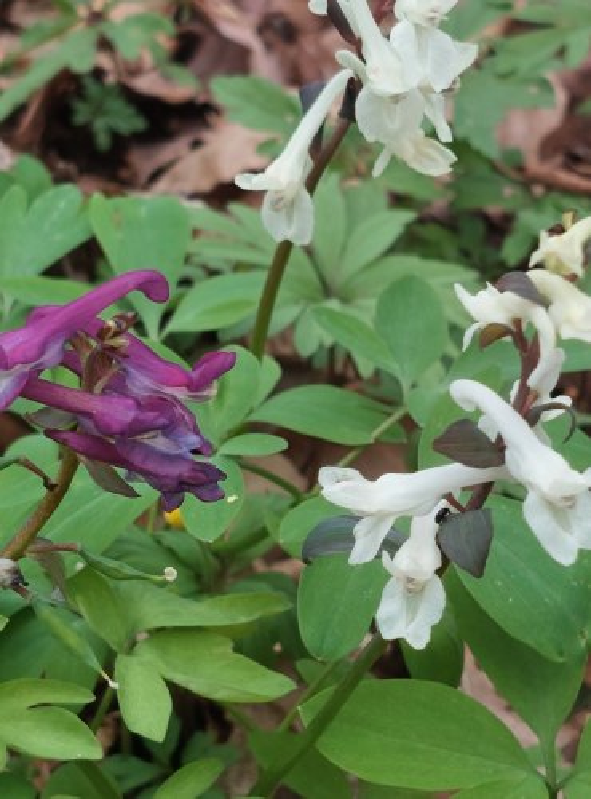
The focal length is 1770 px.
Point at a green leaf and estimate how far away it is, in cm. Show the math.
Location: (417, 737)
Opposite edges: (302, 716), (526, 756)
Size in the image = √((526 − 302)² + (756 − 716)²) = 228 px
True size ≈ 3.1 cm
Distance from the camera = focal length × true size / size in the image = 1770 × 3.1 / 228 = 24.1 cm
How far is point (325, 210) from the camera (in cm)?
39.1
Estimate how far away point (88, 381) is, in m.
0.22
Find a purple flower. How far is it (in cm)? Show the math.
Location: (150, 464)
Opposite edges: (48, 430), (222, 491)
Size in the image = √((222 − 48)² + (491 − 430)²) = 184 px
True size ≈ 2.3 cm
Distance from the camera = focal length × true size / size in the image = 1770 × 2.3 / 184 = 22.1 cm
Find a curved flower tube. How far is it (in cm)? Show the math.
Location: (393, 497)
Opposite edges: (334, 504), (503, 470)
Size in the image = √((503 − 334)² + (504 − 470)²) = 172 px
True size ≈ 2.1 cm
Distance from the camera = focal length × true size / size in the image = 1770 × 2.1 / 172 = 21.6 cm
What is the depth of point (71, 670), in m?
0.26
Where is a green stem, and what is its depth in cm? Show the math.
Location: (286, 248)
Opposite edges: (251, 350), (341, 120)
Size in the image = √((341 − 251)² + (350 − 120)²) = 247 px
True size ≈ 4.2 cm
Distance from the camera = focal length × true size / size in the image = 1770 × 4.2 / 247 = 30.1 cm
